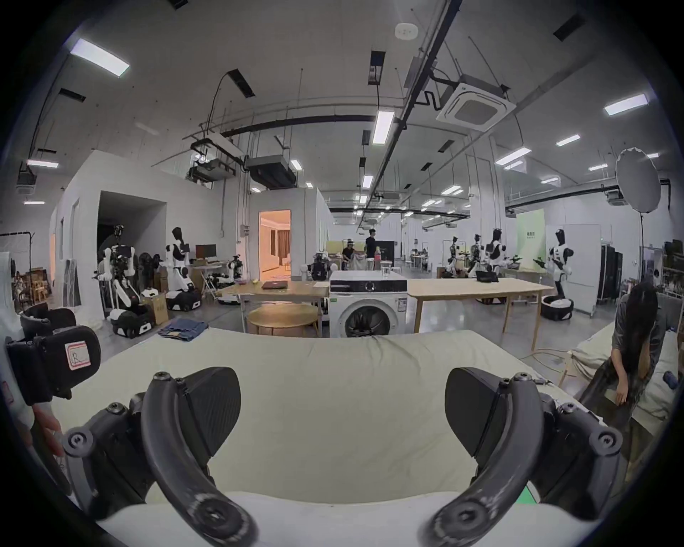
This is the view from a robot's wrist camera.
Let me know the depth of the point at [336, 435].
0.434 m.
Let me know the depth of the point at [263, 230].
6.598 m.
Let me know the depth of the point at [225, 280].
3.532 m.
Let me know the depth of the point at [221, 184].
5.311 m.
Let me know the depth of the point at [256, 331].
1.750 m.
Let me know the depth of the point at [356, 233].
8.505 m.
